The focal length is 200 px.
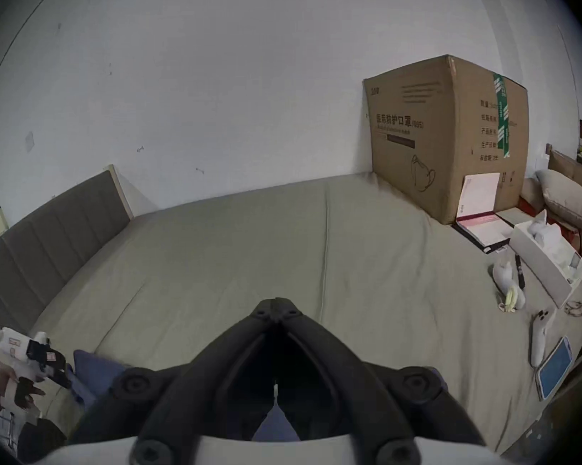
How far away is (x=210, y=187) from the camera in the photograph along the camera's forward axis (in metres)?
1.038

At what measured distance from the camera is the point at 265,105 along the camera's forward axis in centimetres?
84.5

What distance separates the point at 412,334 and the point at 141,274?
0.730m

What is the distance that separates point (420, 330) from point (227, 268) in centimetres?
46.2

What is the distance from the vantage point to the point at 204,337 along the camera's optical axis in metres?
0.337

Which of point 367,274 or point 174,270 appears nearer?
point 367,274

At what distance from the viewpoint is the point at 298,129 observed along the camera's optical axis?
919 mm

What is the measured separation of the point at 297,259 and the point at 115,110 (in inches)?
51.19

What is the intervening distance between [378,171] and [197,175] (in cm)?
97.2

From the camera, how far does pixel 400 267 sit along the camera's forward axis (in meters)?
0.423

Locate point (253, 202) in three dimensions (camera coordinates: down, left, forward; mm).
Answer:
(-132, 168, 885)

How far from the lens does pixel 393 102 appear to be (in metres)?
0.640

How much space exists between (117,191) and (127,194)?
0.260 ft

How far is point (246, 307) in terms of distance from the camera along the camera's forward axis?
0.398m

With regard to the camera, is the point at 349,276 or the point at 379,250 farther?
the point at 379,250

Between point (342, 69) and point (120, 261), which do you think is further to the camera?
point (342, 69)

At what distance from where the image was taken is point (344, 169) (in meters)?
1.042

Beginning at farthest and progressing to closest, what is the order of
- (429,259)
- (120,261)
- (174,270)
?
1. (120,261)
2. (174,270)
3. (429,259)

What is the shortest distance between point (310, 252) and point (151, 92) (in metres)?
1.126

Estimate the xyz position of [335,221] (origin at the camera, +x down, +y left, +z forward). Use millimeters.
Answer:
(-33, -142, 639)

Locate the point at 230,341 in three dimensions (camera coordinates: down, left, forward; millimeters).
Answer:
(45, 24, 73)

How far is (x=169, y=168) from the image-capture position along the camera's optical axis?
0.958 metres

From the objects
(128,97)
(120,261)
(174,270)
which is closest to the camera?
(174,270)
